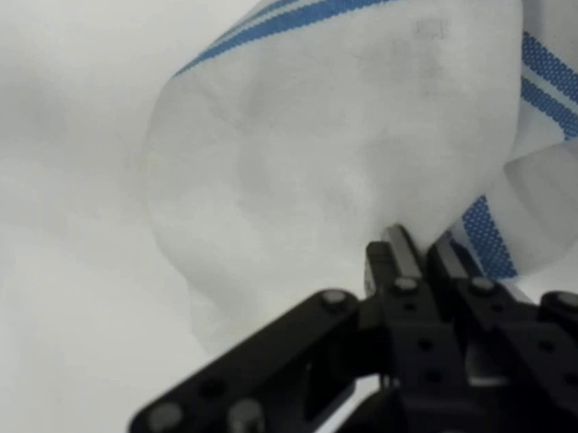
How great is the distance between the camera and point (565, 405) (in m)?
0.080

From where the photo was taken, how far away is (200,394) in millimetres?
91

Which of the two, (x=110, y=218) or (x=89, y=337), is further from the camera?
(x=89, y=337)

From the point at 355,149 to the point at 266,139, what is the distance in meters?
0.034

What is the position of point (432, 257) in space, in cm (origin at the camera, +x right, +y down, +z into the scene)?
(4.4, 1.3, 15.4)

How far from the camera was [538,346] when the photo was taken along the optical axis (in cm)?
9.6

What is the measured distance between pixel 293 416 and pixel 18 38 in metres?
0.303

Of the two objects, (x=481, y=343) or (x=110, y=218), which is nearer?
(x=481, y=343)

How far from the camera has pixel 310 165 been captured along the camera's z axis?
187 millimetres

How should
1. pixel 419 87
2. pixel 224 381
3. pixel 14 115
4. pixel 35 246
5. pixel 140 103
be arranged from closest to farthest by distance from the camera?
pixel 224 381, pixel 419 87, pixel 140 103, pixel 14 115, pixel 35 246

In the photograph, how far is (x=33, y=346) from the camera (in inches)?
16.83

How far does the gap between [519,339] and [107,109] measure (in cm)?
27.6

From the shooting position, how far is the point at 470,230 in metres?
0.173

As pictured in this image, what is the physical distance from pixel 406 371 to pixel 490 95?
10.9 cm

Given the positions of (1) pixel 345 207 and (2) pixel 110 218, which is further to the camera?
(2) pixel 110 218

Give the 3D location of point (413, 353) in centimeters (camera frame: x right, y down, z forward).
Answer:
(2.4, 2.6, 9.4)

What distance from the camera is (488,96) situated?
0.532 feet

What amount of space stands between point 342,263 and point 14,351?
36.6cm

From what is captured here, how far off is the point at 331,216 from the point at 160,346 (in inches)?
9.33

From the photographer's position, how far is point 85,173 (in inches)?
13.19

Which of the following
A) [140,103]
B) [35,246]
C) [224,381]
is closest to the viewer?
[224,381]

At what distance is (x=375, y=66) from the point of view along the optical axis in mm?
173

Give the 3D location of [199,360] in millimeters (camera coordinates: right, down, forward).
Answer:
(-63, 103, 367)
